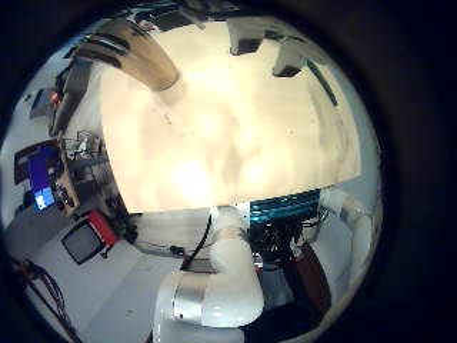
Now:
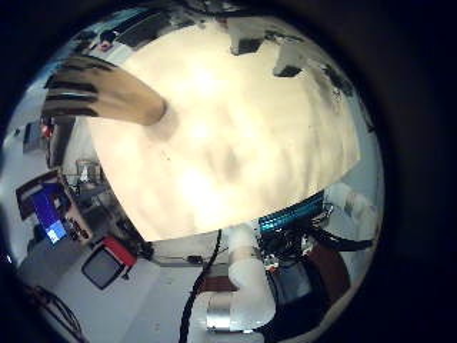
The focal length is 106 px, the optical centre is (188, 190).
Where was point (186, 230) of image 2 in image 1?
[173, 204]
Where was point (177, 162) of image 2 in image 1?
[179, 129]
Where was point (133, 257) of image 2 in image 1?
[115, 236]
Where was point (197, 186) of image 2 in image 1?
[194, 156]
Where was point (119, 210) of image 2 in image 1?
[111, 187]
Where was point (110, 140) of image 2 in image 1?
[119, 104]
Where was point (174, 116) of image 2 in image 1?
[186, 88]
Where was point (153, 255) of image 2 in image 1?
[136, 239]
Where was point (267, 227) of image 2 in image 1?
[257, 219]
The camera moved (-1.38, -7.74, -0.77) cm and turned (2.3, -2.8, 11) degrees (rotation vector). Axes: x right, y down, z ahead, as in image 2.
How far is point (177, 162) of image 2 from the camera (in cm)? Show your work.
Match in image 1: (179, 129)
Lens distortion: too large to triangulate
Depth by eye ≈ 29.5 cm
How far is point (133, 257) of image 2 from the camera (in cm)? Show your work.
Match in image 1: (115, 236)
Lens distortion: too large to triangulate
Depth by eye ≈ 109.5 cm
